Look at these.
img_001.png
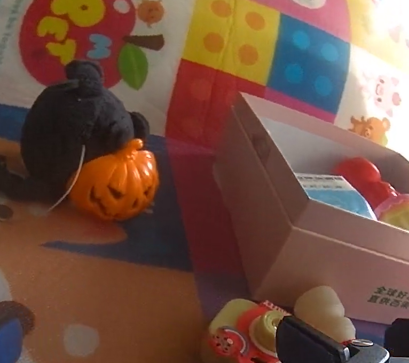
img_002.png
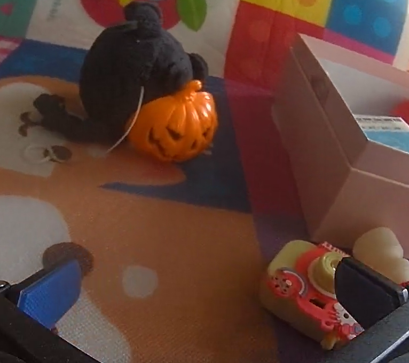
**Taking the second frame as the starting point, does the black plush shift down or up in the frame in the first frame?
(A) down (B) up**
A

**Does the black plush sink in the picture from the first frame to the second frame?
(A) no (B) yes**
A

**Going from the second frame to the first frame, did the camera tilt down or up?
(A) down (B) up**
B

